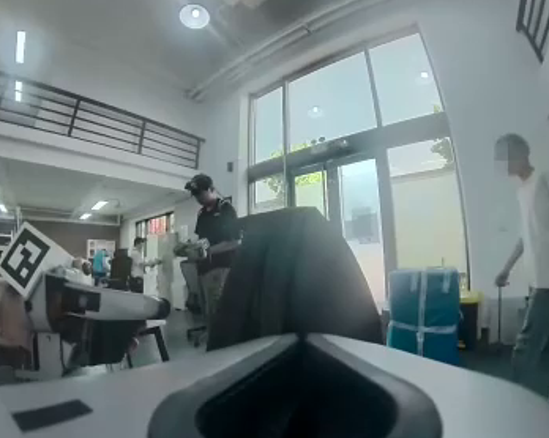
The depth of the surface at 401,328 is 1.608 m.
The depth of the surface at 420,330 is 1.501 m.
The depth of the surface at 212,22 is 3.428 m.
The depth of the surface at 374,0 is 2.530 m.
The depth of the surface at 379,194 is 2.957 m.
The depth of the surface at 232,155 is 4.356 m.
